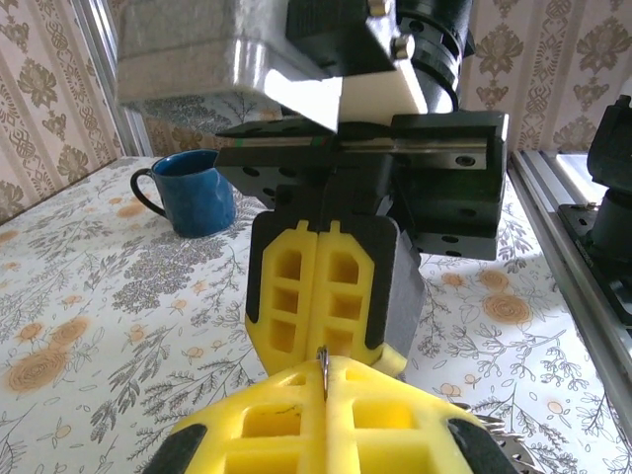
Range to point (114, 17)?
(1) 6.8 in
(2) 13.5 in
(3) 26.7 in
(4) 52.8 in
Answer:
3
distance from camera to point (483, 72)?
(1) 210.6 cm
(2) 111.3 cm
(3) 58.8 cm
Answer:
3
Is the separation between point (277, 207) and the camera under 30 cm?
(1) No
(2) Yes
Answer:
2
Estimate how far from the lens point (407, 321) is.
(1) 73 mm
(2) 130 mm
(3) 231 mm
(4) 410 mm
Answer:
2
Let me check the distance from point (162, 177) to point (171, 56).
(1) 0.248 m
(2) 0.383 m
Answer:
2
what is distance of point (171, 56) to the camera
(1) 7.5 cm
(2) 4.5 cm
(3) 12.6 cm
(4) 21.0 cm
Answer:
1
